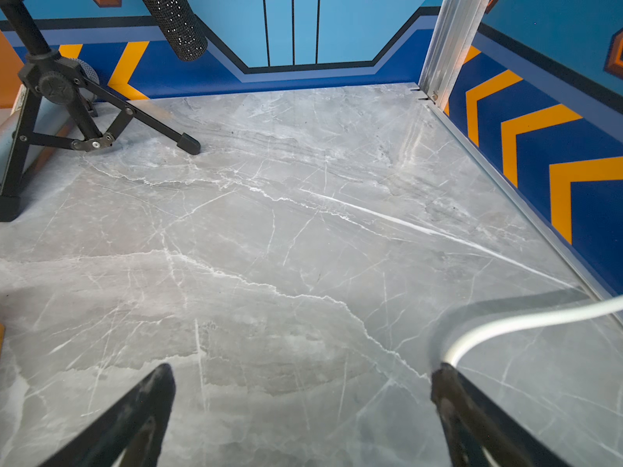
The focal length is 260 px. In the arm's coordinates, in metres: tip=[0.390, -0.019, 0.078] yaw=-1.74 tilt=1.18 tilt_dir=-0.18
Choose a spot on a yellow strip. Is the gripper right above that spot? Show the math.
Yellow strip: pixel (611, 166)
Going straight down, the gripper lands at: (303, 411)
Error right in the image ~ 0.277 m
Error up in the image ~ 0.171 m
Image right, in the arm's axes = (cos(yaw), sin(yaw)) = (cos(-1.74), sin(-1.74)) = (-0.168, -0.986)
Image up, in the arm's axes = (-sin(yaw), cos(yaw)) = (0.986, -0.168)
Move = error right * image right + error up * image up = 0.277 * (-0.168, -0.986) + 0.171 * (0.986, -0.168) = (0.122, -0.302) m
New position = tip + move = (0.390, -0.019) + (0.122, -0.302) = (0.512, -0.321) m
Distance to move = sqrt(0.122**2 + (-0.302)**2) = 0.326 m
Lined up (within 0.02 m)? 0.326 >= 0.02, so no
